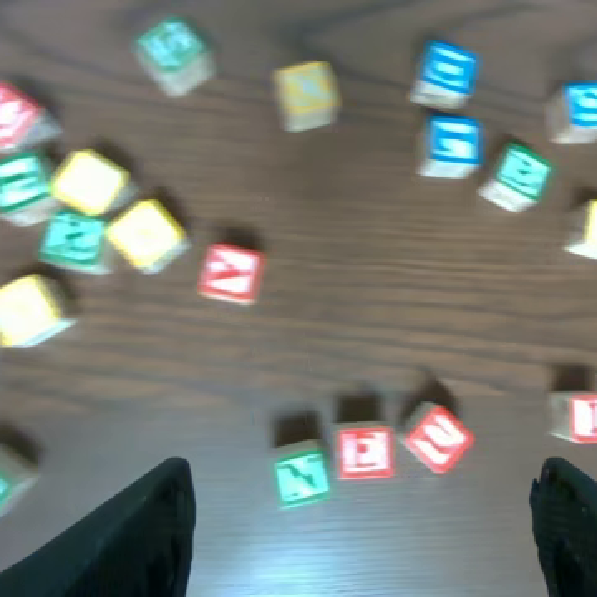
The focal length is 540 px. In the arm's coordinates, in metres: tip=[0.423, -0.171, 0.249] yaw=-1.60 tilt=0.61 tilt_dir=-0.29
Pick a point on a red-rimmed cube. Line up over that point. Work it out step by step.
Red-rimmed cube: at (440, 438)
Where the gripper would land: (286, 400)
Error right in the image: about 0.091 m
Error up in the image: about -0.020 m
Image right, in the arm's axes = (cos(yaw), sin(yaw)) = (cos(-1.60), sin(-1.60)) = (-0.029, -1.000)
Image up, in the arm's axes = (-sin(yaw), cos(yaw)) = (1.000, -0.029)
Move = error right * image right + error up * image up = 0.091 * (-0.029, -1.000) + (-0.020) * (1.000, -0.029) = (-0.023, -0.090) m
Goal = tip + move = (0.423, -0.171) + (-0.023, -0.090) = (0.400, -0.261) m
Distance to move = sqrt((-0.023)^2 + (-0.090)^2) = 0.093 m
Lined up before the move (within 0.02 m)? 0.093 >= 0.02, so no
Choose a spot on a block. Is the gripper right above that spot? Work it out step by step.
Block: at (443, 90)
Where the gripper would land: (286, 400)
Error right in the image: about 0.094 m
Error up in the image: about 0.201 m
Image right, in the arm's axes = (cos(yaw), sin(yaw)) = (cos(-1.60), sin(-1.60)) = (-0.029, -1.000)
Image up, in the arm's axes = (-sin(yaw), cos(yaw)) = (1.000, -0.029)
Move = error right * image right + error up * image up = 0.094 * (-0.029, -1.000) + 0.201 * (1.000, -0.029) = (0.198, -0.100) m
Goal = tip + move = (0.423, -0.171) + (0.198, -0.100) = (0.621, -0.271) m
Distance to move = sqrt(0.198^2 + (-0.100)^2) = 0.222 m
Lined up (within 0.02 m)? 0.222 >= 0.02, so no
